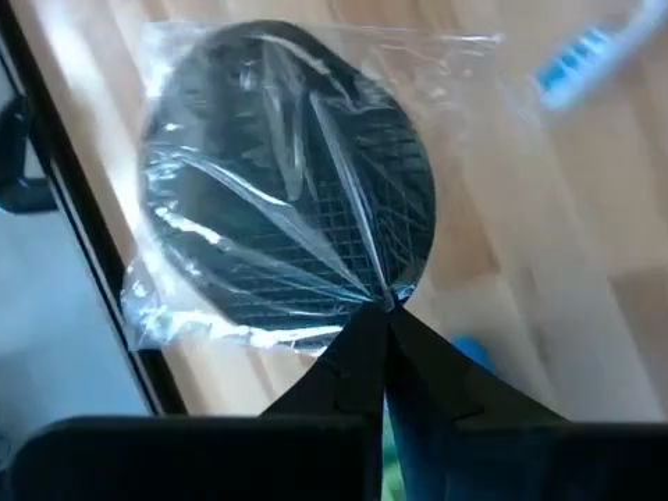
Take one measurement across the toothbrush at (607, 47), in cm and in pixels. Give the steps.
Physical span ≈ 2.1 cm
Edges: (591, 27), (622, 64)
Apparent span = sqrt((622 - 591)^2 + (64 - 27)^2) = 48 px
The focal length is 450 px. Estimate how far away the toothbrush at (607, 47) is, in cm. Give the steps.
Depth = focal length * physical span / apparent span = 450 * 2.1 / 48 = 19.7 cm
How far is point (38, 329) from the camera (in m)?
1.989
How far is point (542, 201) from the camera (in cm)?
21.7
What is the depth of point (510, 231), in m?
0.227
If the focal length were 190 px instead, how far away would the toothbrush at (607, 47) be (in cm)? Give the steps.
Depth = focal length * physical span / apparent span = 190 * 2.1 / 48 = 8.3 cm
